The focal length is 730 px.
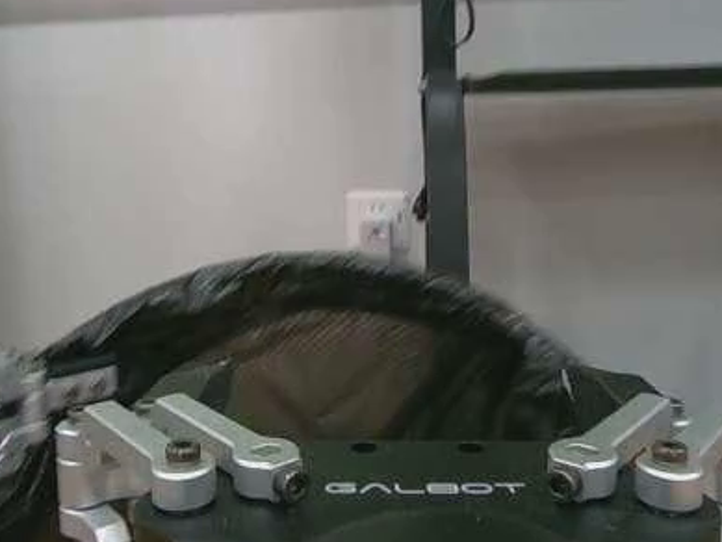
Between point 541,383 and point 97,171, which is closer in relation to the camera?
point 541,383

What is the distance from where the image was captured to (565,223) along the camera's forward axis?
102.3cm

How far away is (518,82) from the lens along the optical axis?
696 mm

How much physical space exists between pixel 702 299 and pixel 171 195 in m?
0.780

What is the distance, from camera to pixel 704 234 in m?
1.010

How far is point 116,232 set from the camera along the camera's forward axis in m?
1.088

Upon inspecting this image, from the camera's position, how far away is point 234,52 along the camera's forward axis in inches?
39.70

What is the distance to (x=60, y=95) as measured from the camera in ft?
3.429

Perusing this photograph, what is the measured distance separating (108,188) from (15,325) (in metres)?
0.272

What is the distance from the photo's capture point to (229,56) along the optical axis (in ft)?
3.315

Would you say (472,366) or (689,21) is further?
(689,21)

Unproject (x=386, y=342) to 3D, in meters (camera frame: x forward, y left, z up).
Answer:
(0.300, -0.011, -0.029)

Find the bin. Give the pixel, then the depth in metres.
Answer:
(338,320), 0.307 metres

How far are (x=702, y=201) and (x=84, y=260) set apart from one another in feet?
2.966

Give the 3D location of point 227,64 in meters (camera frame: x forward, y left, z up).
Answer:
(1.013, 0.190, 0.295)

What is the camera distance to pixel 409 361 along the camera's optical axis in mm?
296

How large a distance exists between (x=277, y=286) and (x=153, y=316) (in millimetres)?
52

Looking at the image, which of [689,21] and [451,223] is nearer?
[451,223]
